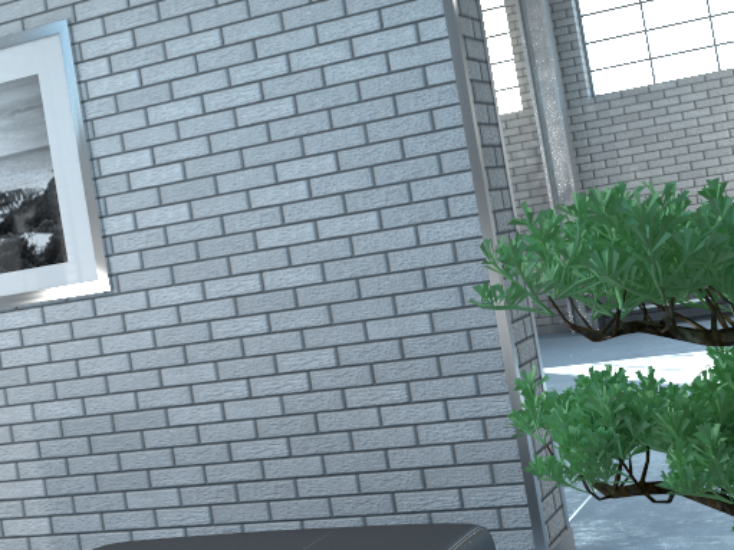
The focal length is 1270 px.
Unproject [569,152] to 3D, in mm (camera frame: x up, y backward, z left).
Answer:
(1057, -11047, -1743)

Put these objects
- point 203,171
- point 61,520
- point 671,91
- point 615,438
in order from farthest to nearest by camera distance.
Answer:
point 671,91 → point 61,520 → point 203,171 → point 615,438

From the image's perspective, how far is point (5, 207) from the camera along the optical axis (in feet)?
15.7

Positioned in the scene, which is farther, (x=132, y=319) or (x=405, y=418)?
(x=132, y=319)

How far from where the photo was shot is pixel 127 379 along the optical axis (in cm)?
465

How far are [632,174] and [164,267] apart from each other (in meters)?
7.30

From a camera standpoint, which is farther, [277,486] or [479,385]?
[277,486]

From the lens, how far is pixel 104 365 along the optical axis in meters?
4.68

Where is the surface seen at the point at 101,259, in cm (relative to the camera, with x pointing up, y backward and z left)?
(6, -462, 97)

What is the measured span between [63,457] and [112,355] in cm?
46

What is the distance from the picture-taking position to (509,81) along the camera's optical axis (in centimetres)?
1168

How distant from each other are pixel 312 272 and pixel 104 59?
112 centimetres

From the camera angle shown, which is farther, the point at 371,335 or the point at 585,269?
the point at 371,335

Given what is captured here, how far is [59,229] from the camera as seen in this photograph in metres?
4.68

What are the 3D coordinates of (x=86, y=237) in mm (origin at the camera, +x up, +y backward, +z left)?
(137, -4639, 1030)

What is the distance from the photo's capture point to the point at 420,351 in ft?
13.8

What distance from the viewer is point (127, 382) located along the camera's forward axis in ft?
15.2

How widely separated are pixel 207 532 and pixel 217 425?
39 cm

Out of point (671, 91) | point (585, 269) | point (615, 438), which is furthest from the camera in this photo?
point (671, 91)

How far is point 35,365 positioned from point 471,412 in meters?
1.73

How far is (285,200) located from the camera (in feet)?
14.2

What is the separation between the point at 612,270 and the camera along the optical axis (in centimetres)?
69

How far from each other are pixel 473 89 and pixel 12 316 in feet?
6.53
